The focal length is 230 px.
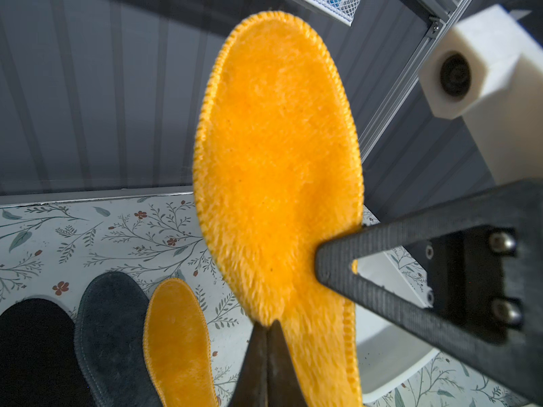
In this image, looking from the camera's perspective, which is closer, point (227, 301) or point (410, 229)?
point (410, 229)

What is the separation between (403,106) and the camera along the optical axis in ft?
2.117

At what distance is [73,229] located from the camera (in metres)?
0.339

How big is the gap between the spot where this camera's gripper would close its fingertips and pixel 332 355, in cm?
2.9

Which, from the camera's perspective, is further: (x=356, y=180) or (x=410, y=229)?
(x=356, y=180)

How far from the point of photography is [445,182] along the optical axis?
582 mm

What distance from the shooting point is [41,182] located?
1.215 feet

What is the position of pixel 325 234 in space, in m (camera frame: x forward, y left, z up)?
(0.107, -0.025, -0.014)

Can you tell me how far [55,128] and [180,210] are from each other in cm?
21.7

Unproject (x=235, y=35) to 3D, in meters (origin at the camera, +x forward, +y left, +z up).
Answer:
(0.089, 0.014, 0.061)

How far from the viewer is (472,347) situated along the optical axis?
0.243 feet

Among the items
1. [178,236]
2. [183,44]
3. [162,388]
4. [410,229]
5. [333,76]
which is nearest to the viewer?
[410,229]

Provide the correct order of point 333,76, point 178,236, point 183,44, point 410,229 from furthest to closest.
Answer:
point 178,236 > point 183,44 > point 333,76 > point 410,229

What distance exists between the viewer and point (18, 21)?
24.7 centimetres

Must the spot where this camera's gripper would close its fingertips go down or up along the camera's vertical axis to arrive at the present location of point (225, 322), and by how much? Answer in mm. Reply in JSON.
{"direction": "down", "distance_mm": 112}

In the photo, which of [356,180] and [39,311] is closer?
[356,180]

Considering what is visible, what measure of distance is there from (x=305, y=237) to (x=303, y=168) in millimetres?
31

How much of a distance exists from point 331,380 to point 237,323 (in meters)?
0.272

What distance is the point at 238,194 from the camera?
95mm

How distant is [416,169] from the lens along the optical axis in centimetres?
63.2

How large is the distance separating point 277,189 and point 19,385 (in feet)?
1.049

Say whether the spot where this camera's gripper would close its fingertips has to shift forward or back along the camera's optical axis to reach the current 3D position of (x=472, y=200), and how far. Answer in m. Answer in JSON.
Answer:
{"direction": "back", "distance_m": 0.018}

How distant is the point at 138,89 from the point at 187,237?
236 mm

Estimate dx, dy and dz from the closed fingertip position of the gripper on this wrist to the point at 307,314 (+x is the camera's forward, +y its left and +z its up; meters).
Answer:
(0.003, -0.018, 0.006)

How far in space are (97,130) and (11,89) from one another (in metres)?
0.097

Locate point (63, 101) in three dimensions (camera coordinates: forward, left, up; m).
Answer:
(0.314, 0.294, 0.135)

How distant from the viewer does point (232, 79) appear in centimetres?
9.3
